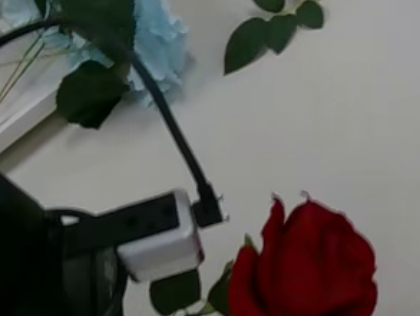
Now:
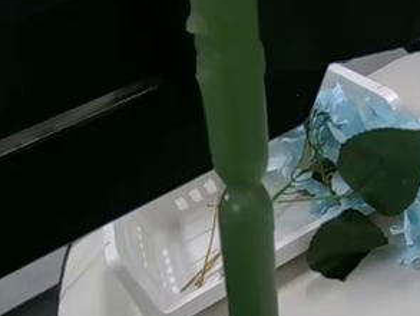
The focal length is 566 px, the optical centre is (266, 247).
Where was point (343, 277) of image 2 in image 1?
[98, 126]
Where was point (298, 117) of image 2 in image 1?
moved
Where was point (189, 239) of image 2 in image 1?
out of view
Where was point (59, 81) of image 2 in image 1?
out of view
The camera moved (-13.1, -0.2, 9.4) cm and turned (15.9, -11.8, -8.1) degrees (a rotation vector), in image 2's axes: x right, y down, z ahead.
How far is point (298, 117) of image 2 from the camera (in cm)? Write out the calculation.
In image 1: it moved, so can't triangulate
Depth ≈ 12.1 cm
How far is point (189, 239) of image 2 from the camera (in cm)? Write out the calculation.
In image 1: out of view, so can't triangulate
Depth ≈ 80.4 cm
